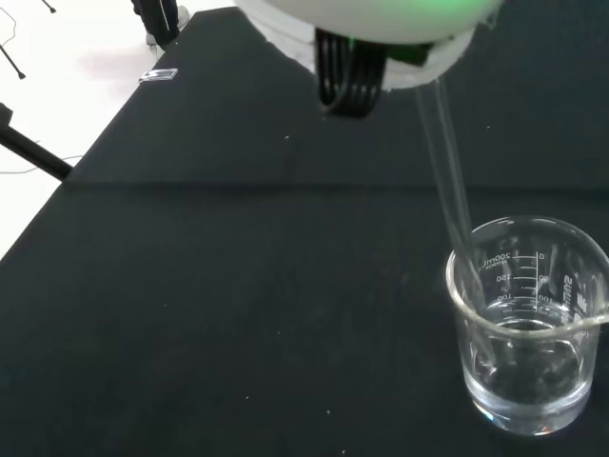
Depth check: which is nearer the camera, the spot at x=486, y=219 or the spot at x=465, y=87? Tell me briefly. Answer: The spot at x=486, y=219 is closer to the camera.
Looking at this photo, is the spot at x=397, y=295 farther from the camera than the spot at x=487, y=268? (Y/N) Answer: Y.
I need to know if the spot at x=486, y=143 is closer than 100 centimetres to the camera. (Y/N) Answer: Y.
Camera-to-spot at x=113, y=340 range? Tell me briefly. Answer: Estimated at 42.4 centimetres.
